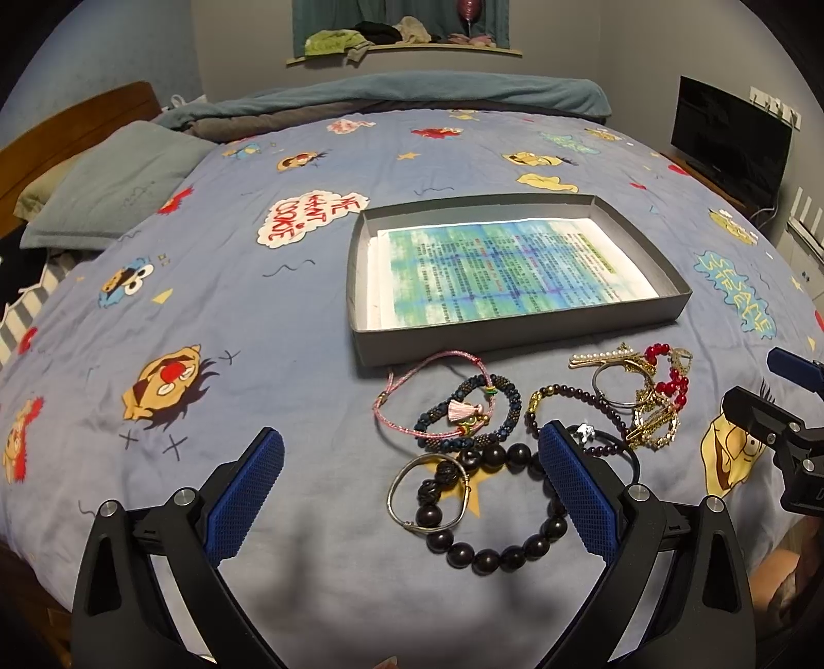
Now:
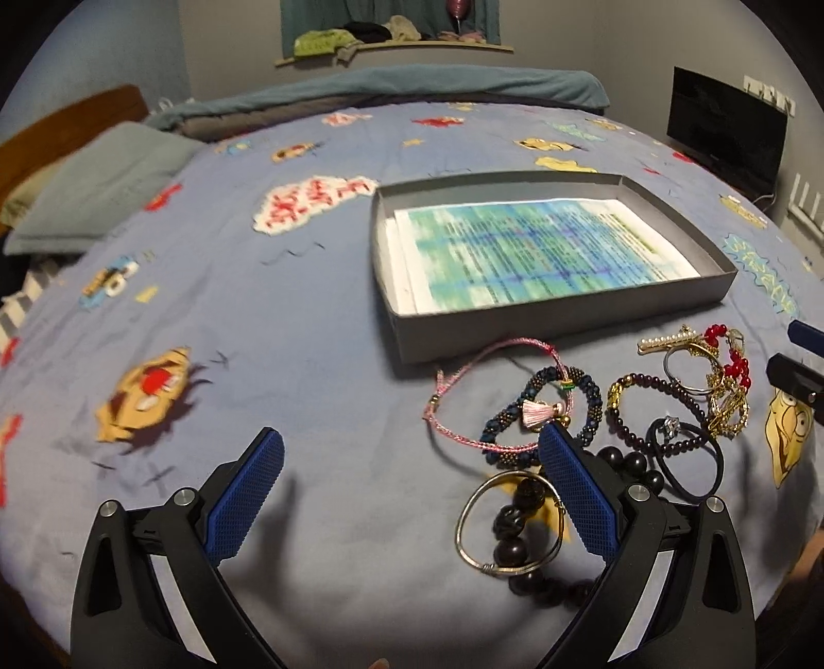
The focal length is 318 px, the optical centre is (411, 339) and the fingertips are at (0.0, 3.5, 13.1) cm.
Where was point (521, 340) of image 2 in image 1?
[455, 352]
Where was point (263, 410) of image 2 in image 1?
[257, 398]
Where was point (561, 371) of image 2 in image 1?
[486, 379]
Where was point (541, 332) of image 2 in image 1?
[477, 345]
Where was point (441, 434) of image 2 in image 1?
[382, 422]
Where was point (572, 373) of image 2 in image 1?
[498, 381]
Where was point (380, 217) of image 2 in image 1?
[363, 237]
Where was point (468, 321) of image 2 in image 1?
[414, 336]
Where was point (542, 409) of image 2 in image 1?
[465, 408]
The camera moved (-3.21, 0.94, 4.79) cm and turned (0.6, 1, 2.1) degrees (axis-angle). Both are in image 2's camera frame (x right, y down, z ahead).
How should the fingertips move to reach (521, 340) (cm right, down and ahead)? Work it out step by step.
In image 1: (455, 352)
Lens distortion: small
Corrected for the turn = (455, 352) rotated by (-0.6, -1, -2.1) degrees = (450, 354)
Disparity in x = 450 - 521 = -71 px
Pixels from centre = 450 - 411 = 39 px
Depth = (focal length · move right - pixels from centre · move ahead) / disparity = (318 · (-3.21) - 39 · 4.79) / (-71) = (-1020.78 - 186.81) / (-71) = -1207.59 / (-71) = 17.0 cm
Right of the camera ≈ 6.1 cm
Down from the camera ≈ 0.0 cm
Offset = (right, down, depth) - fingertips = (6.1, 0.0, 17.0) - (0.0, 3.5, 13.1) = (6.1, -3.5, 3.9) cm
Between the fingers? no
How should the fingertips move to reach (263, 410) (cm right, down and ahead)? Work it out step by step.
In image 1: (257, 398)
Lens distortion: too large to triangulate
Depth ≈ 15.8 cm
Right of the camera ≈ -8.1 cm
Down from the camera ≈ 3.9 cm
Offset = (right, down, depth) - fingertips = (-8.1, 3.9, 15.8) - (0.0, 3.5, 13.1) = (-8.1, 0.4, 2.7) cm
Between the fingers? no
